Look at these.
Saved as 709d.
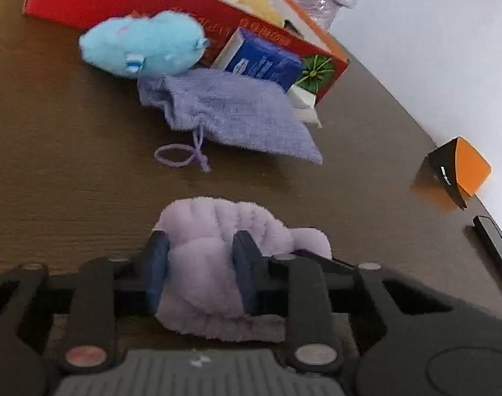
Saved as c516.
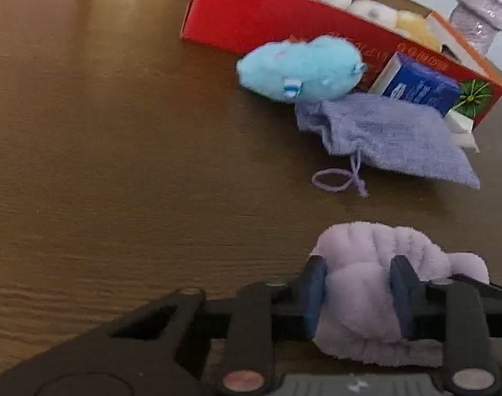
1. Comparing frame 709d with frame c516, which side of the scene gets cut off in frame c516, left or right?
right
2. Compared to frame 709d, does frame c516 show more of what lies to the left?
yes
